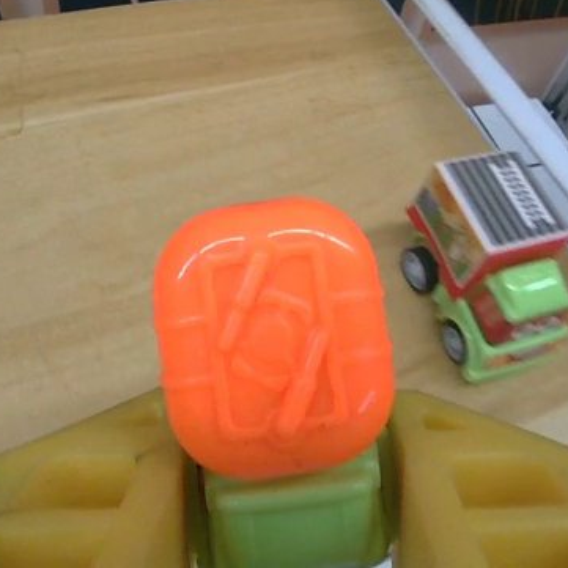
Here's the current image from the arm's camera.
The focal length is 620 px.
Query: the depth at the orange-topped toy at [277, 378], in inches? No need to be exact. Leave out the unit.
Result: 3
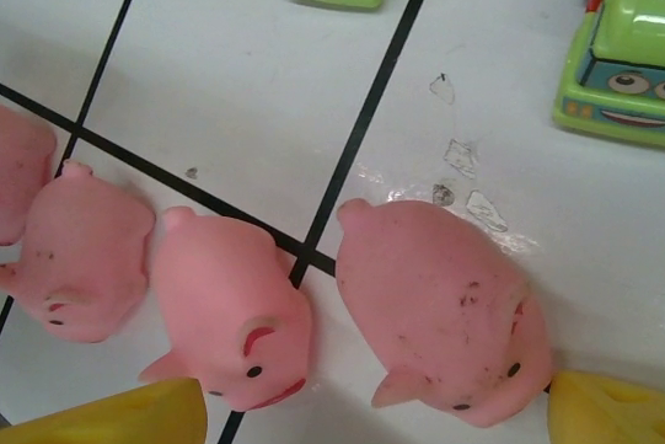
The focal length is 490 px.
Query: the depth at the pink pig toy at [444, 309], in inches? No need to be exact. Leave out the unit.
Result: 3
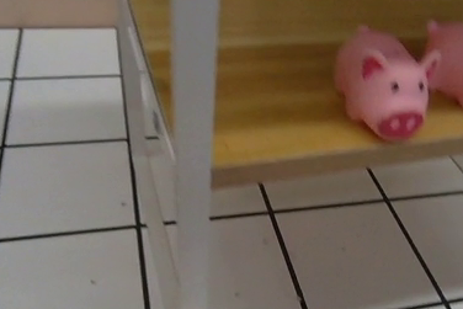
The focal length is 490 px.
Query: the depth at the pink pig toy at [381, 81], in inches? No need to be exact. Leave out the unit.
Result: 7
